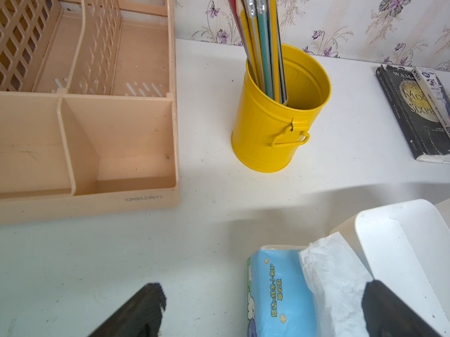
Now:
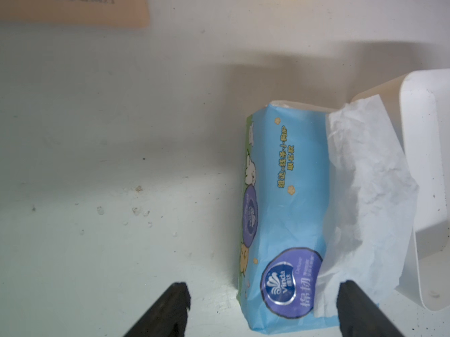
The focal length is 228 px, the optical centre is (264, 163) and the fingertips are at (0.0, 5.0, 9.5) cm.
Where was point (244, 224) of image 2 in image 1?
out of view
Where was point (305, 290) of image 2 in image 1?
out of view
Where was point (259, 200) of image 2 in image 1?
[258, 331]
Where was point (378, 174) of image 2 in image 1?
[348, 295]
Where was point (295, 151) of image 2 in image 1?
[282, 283]
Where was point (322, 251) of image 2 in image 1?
out of view
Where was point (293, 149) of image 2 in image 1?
[280, 281]
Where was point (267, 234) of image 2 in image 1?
out of view
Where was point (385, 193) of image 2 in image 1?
[356, 311]
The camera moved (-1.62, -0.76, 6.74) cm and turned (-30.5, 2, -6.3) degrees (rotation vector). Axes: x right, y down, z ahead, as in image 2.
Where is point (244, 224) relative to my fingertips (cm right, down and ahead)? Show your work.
Same point in image 1: out of view, so can't triangulate
Estimated depth: about 16.9 cm
Right of the camera: about -1.5 cm
Down from the camera: about 4.3 cm
From the fingertips = (right, down, depth) - fingertips = (-1.5, 4.3, 16.9) - (0.0, 5.0, 9.5) = (-1.5, -0.7, 7.4) cm
Is that point where the fingertips would close? no
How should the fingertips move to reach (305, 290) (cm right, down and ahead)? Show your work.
Same point in image 1: out of view, so can't triangulate
Estimated depth: about 14.7 cm
Right of the camera: about 2.6 cm
Down from the camera: about 7.7 cm
From the fingertips = (right, down, depth) - fingertips = (2.6, 7.7, 14.7) - (0.0, 5.0, 9.5) = (2.6, 2.7, 5.2) cm
Is that point where the fingertips would close? no
